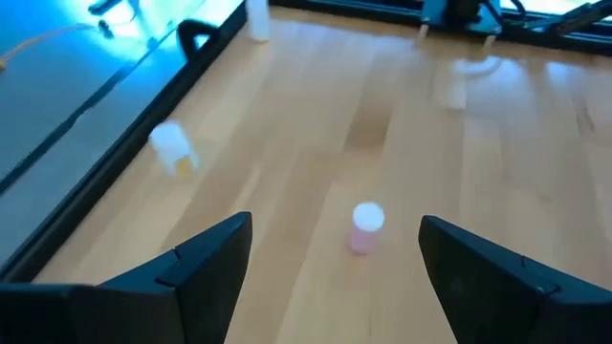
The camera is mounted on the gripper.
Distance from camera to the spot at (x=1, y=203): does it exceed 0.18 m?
Yes
